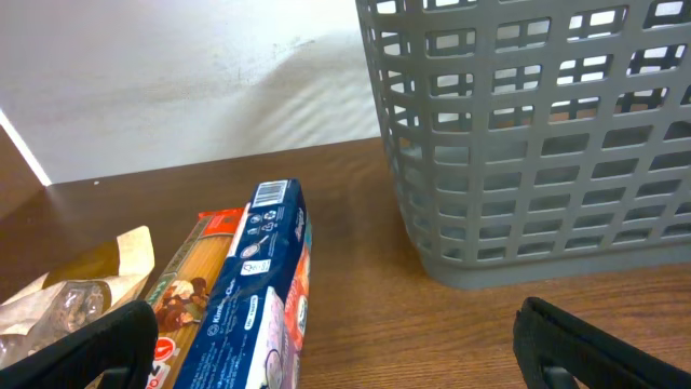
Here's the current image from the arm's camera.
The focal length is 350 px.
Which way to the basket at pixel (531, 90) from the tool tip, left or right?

Right

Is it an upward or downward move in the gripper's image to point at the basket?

Up

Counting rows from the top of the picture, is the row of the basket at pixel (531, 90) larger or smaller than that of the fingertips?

Smaller

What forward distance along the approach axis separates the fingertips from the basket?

12.3cm

